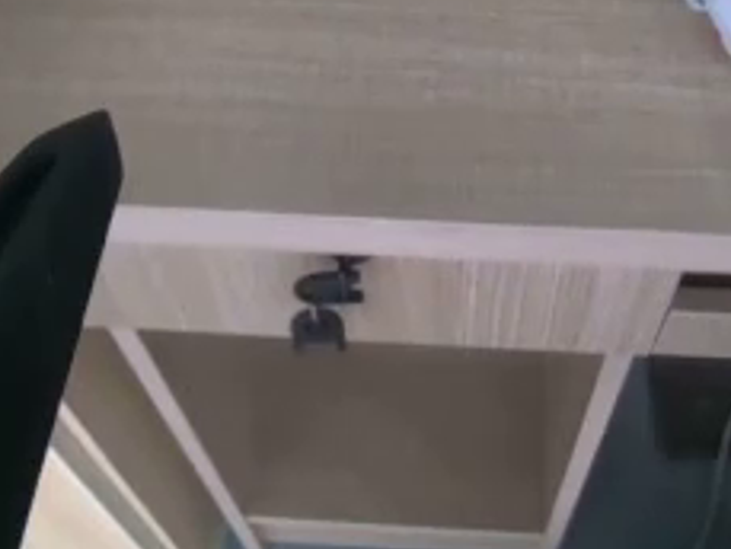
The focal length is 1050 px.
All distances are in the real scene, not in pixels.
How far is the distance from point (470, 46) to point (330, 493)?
23.73 inches

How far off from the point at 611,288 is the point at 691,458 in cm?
66.8

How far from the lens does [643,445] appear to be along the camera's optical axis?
3.530ft

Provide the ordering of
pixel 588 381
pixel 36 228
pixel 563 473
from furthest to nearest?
pixel 563 473 → pixel 588 381 → pixel 36 228

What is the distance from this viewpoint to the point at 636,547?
1.033m

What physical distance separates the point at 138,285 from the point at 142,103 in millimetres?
95

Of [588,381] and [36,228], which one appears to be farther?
[588,381]

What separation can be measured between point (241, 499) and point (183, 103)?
544 mm

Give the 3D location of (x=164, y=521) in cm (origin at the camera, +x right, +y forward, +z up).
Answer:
(-15.2, 84.4, -19.0)

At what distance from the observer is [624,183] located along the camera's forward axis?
0.405 metres

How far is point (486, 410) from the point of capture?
0.987 m

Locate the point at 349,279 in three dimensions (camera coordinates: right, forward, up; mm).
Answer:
(-5, 441, -2)

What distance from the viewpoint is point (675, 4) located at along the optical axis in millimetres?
449

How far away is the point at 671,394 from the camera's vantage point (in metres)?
1.099

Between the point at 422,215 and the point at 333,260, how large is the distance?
50 millimetres

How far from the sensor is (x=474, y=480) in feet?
3.156

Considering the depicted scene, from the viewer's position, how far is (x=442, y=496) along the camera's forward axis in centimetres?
95.9

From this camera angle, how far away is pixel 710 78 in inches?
16.92

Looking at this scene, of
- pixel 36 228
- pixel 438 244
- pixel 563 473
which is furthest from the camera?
pixel 563 473

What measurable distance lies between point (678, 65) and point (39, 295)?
37.6 centimetres

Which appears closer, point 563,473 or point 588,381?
point 588,381

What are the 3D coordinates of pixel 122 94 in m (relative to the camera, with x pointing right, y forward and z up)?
(-0.098, 0.435, 0.074)

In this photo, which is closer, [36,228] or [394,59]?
[36,228]
